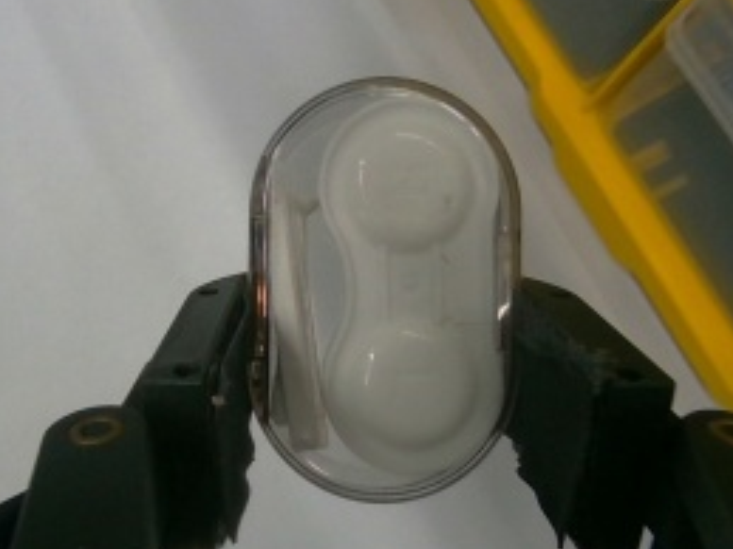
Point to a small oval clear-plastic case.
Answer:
(383, 287)

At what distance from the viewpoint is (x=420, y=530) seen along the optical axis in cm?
24.1

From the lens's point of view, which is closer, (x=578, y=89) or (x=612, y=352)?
(x=612, y=352)

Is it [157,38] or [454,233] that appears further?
[157,38]

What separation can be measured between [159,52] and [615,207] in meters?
0.206

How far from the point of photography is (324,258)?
0.080 metres

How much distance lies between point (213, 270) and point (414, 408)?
19.2 cm

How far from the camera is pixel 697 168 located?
218 mm

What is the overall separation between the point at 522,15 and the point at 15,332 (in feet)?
0.814

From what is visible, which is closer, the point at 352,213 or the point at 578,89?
the point at 352,213

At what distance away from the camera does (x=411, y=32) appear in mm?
284

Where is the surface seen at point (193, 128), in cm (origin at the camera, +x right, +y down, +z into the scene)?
(-7.7, -6.4, 26.8)

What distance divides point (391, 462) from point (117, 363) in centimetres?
19.8

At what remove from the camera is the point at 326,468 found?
83 mm

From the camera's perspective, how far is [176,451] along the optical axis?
7.2 centimetres

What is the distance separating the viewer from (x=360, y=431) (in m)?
0.079

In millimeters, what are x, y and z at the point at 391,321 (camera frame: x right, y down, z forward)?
(3, 6, 79)

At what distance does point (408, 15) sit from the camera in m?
0.286
